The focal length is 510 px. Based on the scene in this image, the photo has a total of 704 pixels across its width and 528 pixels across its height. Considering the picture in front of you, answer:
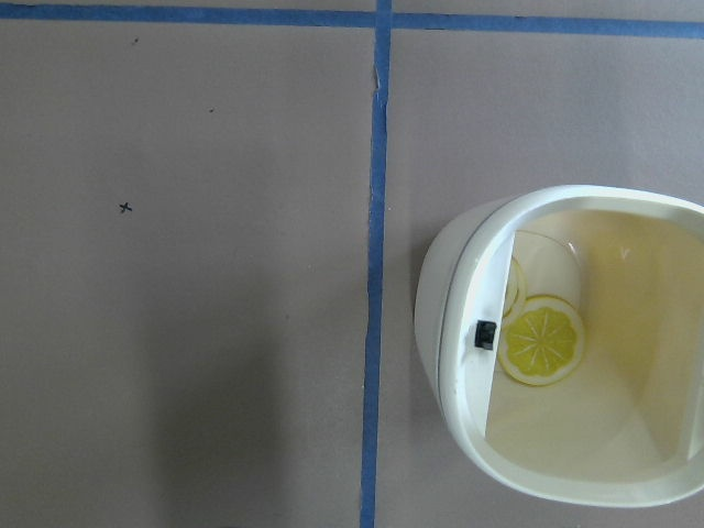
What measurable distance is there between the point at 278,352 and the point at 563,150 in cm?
23.4

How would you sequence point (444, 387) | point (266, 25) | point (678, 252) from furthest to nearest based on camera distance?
1. point (266, 25)
2. point (678, 252)
3. point (444, 387)

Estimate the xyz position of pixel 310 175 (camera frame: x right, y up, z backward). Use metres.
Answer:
(-0.028, 0.057, -0.336)

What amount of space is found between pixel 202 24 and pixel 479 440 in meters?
0.296

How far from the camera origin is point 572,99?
334 mm

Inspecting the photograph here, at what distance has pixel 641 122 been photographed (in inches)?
13.23

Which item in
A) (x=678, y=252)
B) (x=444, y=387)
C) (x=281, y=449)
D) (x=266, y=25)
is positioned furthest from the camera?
(x=281, y=449)

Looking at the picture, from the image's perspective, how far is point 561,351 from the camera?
1.120 feet

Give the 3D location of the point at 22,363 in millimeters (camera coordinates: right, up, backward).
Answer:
(-225, -69, -344)

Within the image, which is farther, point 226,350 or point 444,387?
point 226,350

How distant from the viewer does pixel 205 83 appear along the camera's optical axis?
331 mm

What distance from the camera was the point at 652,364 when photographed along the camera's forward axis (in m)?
0.276

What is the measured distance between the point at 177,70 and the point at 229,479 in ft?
0.909

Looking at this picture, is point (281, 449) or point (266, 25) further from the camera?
point (281, 449)

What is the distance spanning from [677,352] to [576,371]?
0.086m

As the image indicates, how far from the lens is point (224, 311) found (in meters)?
0.343

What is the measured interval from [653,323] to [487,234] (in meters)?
0.141

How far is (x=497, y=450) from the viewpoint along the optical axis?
0.227 meters

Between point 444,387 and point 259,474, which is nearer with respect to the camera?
point 444,387

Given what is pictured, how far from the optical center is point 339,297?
34.3 cm

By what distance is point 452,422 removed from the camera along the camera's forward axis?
0.708 feet

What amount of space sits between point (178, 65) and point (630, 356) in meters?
0.333

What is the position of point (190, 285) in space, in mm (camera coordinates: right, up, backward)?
(-109, -16, -342)
